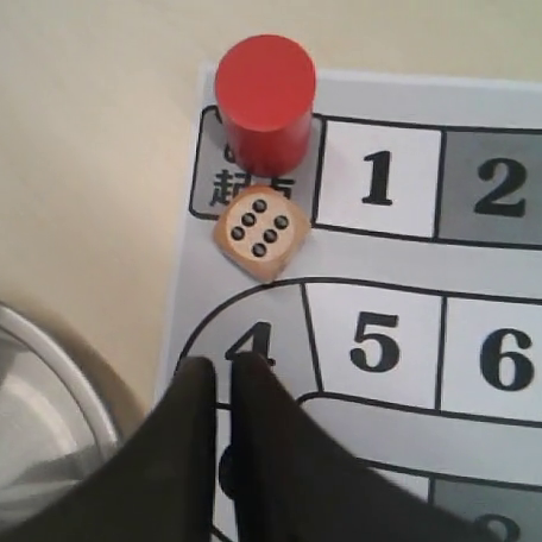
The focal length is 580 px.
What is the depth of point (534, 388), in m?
0.22
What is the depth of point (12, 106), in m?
0.27
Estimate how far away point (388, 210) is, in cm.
23.9
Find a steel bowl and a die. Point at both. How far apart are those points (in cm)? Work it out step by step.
Steel bowl: at (35, 327), depth ≈ 20.5 cm
Die: at (259, 232), depth ≈ 21.4 cm
Difference in the image plane ≈ 8.6 cm
Depth difference = 21.4 - 20.5 = 0.9 cm
Total distance = √(difference in the image plane² + depth difference²) = √(8.6² + 0.9²) = 8.6 cm
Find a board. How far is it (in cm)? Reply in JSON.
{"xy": [521, 250], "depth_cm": 23.0}
